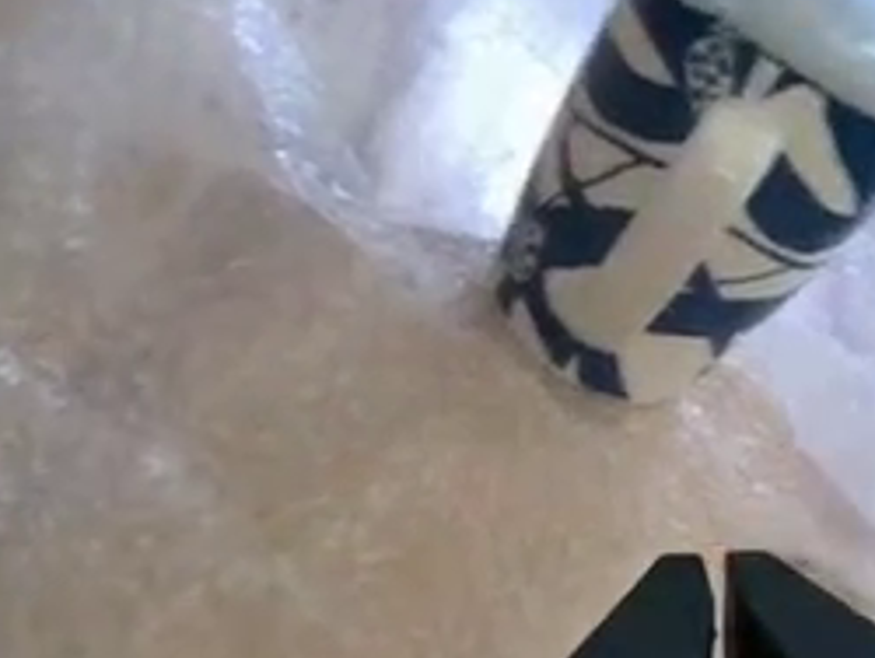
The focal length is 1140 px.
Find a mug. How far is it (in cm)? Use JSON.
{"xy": [715, 173], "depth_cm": 25.2}
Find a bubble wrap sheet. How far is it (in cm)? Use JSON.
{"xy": [29, 488], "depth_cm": 20.2}
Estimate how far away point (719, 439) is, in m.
0.332
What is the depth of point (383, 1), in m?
0.410
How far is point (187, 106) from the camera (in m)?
0.304
